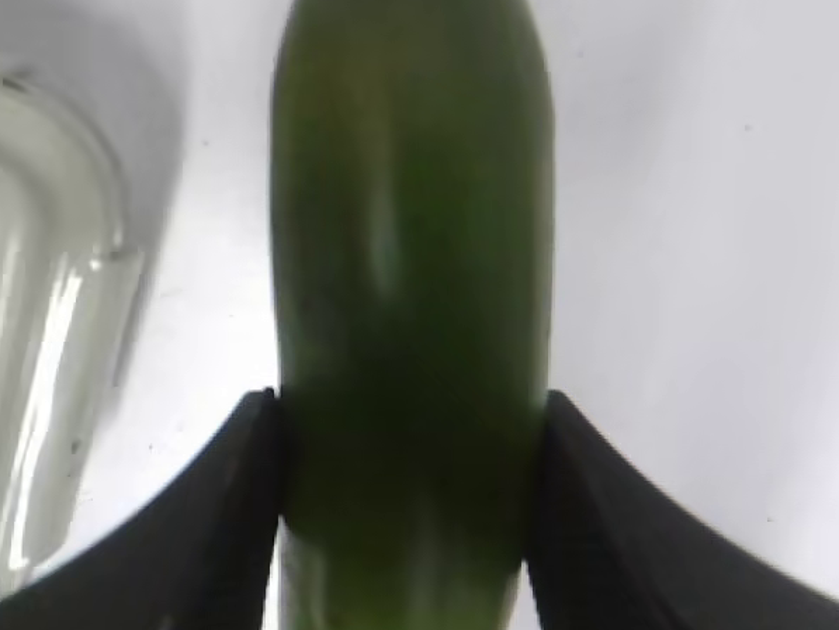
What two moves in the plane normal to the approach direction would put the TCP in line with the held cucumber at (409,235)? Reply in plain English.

About 0.000 m to the right and 0.045 m up.

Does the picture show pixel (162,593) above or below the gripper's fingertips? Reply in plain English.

In the picture, pixel (162,593) is below the gripper's fingertips.

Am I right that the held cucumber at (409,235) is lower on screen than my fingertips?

No.

